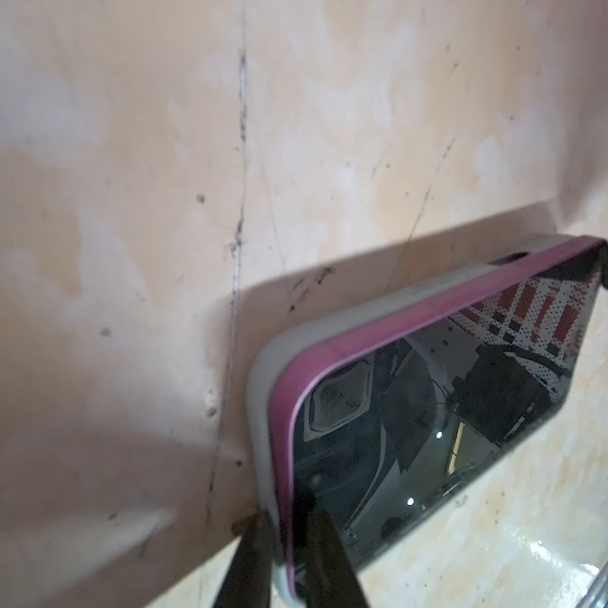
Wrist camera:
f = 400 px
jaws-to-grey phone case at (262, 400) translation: Left 0 centimetres, up 3 centimetres and forward 1 centimetre
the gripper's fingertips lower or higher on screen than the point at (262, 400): Lower
